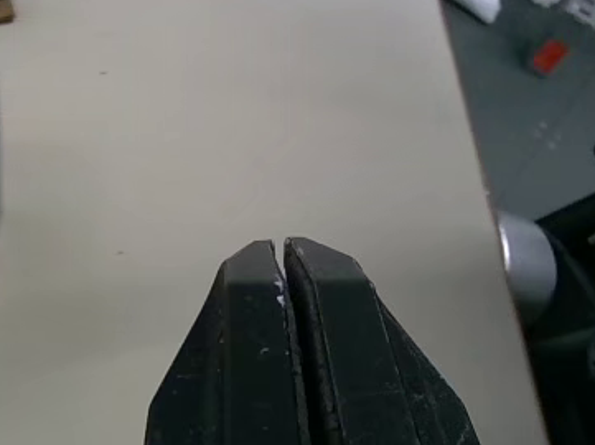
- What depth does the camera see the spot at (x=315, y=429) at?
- The depth is 65 mm.
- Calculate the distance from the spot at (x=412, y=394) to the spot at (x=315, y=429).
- Best guess: 11 mm.
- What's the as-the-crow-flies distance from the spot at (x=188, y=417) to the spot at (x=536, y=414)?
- That's roughly 151 mm.
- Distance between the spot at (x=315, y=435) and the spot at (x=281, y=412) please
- I get 5 mm.
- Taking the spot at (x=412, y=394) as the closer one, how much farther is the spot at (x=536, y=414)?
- It's 122 mm farther away.
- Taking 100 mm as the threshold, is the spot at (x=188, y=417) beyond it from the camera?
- no
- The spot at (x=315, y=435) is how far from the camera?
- 65 mm.
